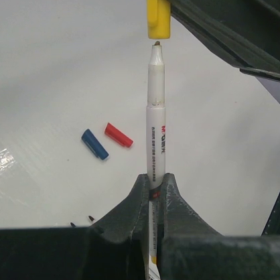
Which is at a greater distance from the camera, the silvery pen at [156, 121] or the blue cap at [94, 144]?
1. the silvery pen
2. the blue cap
2.
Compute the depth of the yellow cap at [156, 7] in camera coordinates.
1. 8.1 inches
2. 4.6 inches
2.
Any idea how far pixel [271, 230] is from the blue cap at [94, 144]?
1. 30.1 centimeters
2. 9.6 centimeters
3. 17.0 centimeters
1.
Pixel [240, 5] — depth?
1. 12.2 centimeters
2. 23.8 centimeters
1.
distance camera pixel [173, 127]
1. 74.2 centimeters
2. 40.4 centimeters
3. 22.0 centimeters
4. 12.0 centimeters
2.
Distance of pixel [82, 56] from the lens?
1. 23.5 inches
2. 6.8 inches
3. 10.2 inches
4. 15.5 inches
4.
